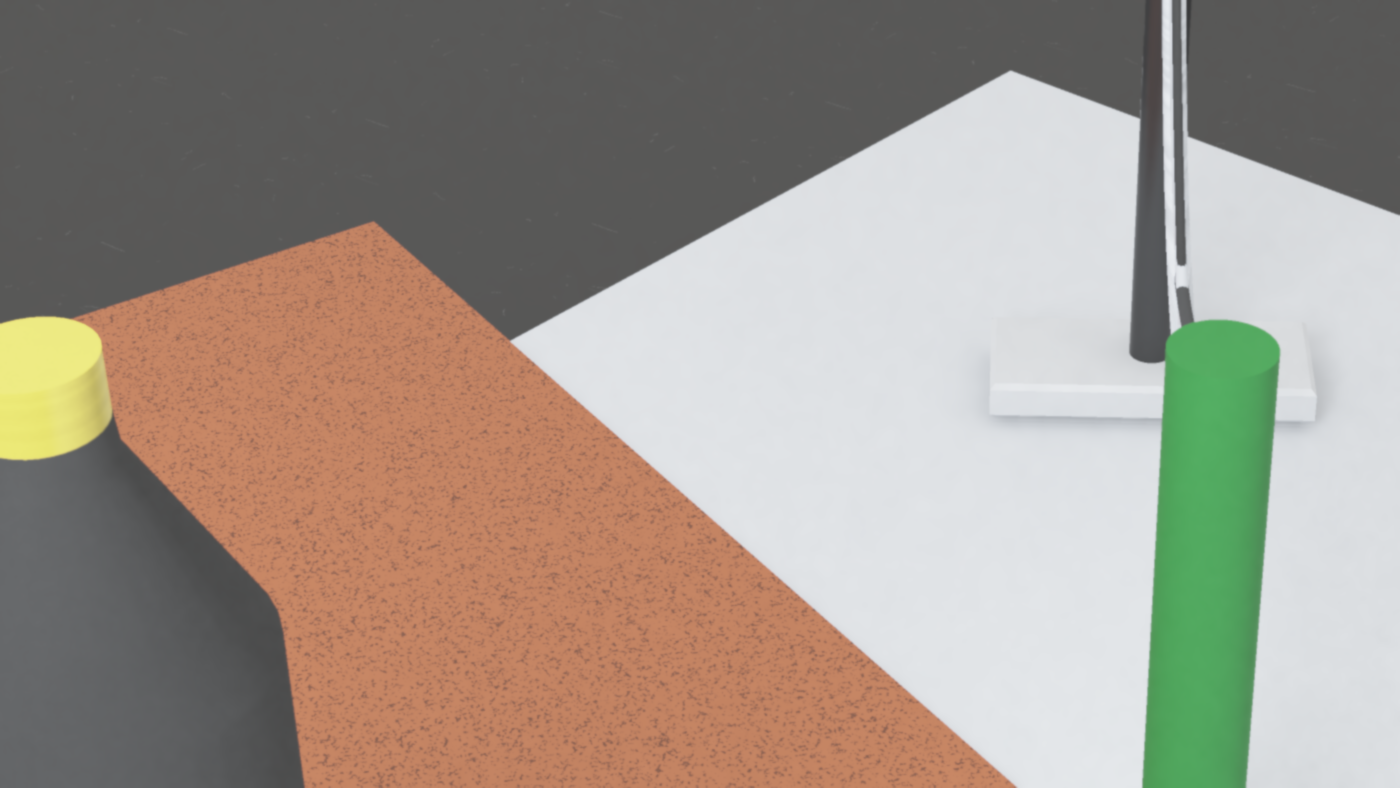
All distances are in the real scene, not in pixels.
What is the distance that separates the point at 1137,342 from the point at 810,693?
22.4cm

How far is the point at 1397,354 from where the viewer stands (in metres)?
1.190

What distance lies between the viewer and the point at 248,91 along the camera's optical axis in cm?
278.1

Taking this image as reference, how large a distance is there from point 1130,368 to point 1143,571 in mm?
110

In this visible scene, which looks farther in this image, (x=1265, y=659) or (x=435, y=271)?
(x=435, y=271)

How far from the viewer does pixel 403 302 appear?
4.097 feet

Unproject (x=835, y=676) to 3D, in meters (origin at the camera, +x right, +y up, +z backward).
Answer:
(0.046, -0.096, -1.028)

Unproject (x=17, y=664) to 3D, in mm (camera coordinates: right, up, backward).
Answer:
(-142, -56, -629)

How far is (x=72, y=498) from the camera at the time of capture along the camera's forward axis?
0.627 m

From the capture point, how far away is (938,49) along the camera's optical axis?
2.802 m

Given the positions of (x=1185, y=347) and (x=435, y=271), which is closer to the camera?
(x=1185, y=347)

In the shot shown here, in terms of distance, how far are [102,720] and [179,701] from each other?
17 mm

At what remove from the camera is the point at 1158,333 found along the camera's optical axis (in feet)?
3.783

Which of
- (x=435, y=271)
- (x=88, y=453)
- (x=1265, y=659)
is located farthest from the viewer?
(x=435, y=271)

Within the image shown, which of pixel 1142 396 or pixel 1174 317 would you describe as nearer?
pixel 1174 317

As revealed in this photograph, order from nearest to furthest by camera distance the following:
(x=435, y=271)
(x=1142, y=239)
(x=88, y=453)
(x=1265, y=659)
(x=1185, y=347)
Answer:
(x=88, y=453) → (x=1185, y=347) → (x=1265, y=659) → (x=1142, y=239) → (x=435, y=271)

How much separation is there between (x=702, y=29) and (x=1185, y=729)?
205.9cm

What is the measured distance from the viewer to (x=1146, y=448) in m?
1.141

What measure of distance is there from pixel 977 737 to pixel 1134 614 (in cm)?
8.8

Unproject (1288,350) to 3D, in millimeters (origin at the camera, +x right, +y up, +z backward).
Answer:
(226, 17, -1165)

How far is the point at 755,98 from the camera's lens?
273.2 centimetres

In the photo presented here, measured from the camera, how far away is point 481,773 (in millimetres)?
992

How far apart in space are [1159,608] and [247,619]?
0.940ft
